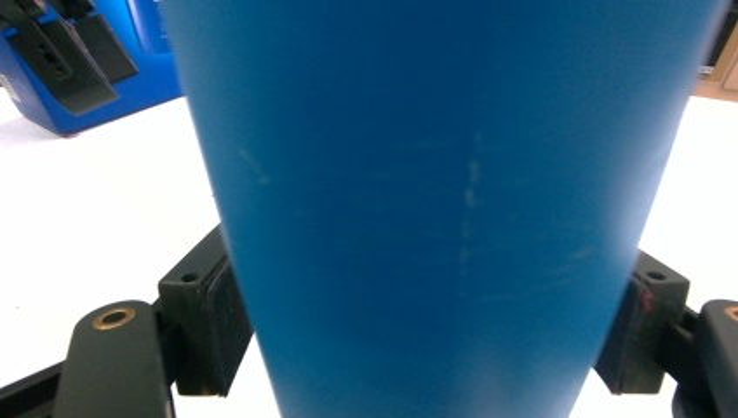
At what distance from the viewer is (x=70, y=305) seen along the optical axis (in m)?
0.177

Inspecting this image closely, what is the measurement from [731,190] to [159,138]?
1.363ft

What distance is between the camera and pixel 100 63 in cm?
24.8

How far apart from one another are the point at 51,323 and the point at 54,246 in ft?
0.205

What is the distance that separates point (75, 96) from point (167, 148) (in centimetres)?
12.4

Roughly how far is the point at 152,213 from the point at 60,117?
178 mm

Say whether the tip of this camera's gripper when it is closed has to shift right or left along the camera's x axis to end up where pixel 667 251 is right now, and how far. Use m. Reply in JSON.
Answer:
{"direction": "right", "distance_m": 0.144}

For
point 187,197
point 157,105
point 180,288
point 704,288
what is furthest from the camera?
point 157,105

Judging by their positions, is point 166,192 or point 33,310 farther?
point 166,192

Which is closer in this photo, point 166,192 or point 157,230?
point 157,230

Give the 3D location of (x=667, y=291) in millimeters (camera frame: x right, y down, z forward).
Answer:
(53, 15, 66)

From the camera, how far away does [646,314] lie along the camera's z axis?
0.067m

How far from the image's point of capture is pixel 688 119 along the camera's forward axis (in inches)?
12.44

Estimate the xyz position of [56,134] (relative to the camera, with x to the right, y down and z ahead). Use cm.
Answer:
(-27.9, -6.6, 33.6)

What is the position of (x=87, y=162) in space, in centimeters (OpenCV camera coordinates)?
(-21.7, -3.5, 29.0)

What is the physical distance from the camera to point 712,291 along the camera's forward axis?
17.0 centimetres

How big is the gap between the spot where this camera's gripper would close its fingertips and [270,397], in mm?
82

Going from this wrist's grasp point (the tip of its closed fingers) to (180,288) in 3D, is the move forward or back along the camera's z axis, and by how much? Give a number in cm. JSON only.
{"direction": "back", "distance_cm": 4.9}

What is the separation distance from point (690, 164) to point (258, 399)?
305 millimetres

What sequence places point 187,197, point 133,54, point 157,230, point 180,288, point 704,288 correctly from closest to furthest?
point 180,288 → point 704,288 → point 157,230 → point 187,197 → point 133,54

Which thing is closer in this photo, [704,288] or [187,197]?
[704,288]

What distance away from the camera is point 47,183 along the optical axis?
267mm

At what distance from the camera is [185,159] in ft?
0.948

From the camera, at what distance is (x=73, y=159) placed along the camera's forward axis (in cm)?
29.6

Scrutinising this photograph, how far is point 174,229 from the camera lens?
0.220 meters

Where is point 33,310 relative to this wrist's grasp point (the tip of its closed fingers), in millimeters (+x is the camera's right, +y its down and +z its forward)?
(-165, 41, 63)

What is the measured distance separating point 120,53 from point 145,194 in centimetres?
9.6
